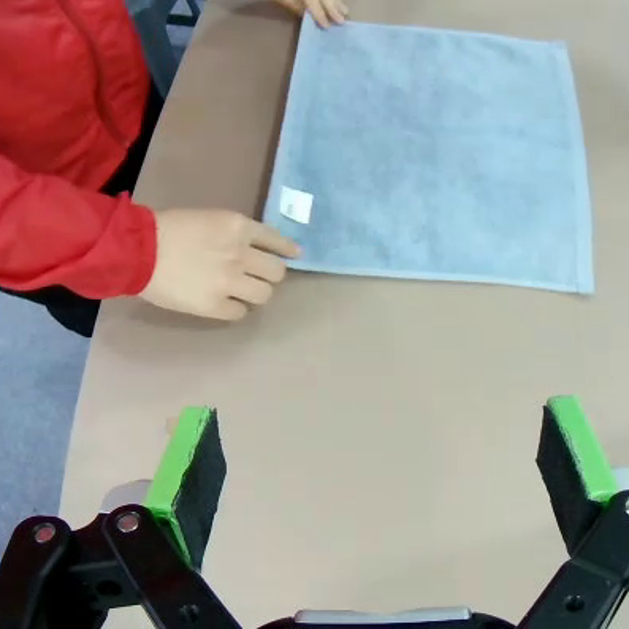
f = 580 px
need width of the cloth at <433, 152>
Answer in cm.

Around 33.8 cm across.

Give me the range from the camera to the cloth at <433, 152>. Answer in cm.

Roughly 60.9 cm.

